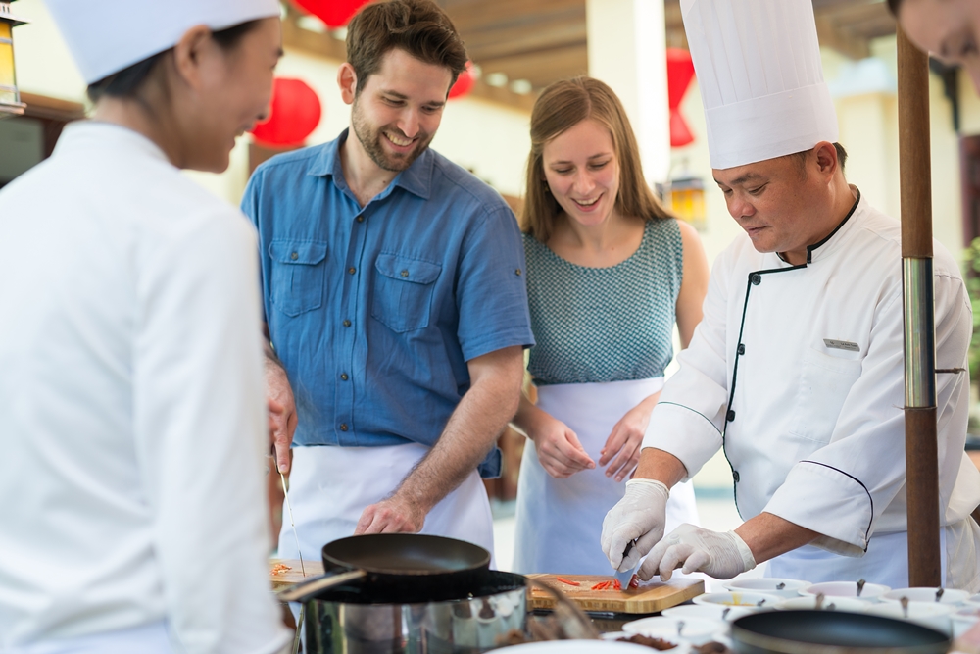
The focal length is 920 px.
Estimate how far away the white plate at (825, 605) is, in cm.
131.5
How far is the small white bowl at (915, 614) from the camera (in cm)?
126.2
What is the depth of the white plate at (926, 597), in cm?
136.0
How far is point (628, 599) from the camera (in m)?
1.493
